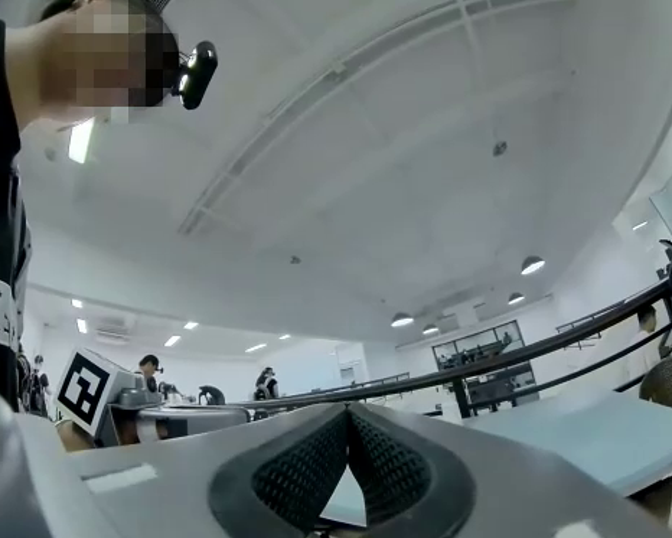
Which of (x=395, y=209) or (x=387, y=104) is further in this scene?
(x=395, y=209)

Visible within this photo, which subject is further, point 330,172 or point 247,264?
point 247,264

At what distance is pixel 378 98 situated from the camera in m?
2.150

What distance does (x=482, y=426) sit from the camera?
2.214ft

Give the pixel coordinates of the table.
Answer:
(609, 440)

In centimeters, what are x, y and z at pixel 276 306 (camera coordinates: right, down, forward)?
(-122.2, 74.8, 431.3)

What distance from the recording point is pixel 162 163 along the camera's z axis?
2156 mm

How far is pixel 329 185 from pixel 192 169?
1822 millimetres

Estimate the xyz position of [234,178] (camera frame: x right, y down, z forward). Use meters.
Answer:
(-1.265, -1.149, 2.544)

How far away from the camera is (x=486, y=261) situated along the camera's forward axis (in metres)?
5.427

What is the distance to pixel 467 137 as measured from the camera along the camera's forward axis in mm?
2592

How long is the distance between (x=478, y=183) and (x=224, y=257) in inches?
181.52

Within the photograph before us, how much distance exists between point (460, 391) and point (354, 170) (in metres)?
2.894

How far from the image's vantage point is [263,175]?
279.1cm

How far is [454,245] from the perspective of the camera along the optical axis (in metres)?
4.760

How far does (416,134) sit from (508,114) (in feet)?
4.660

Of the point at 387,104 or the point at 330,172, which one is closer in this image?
the point at 387,104

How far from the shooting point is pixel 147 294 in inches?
109.61
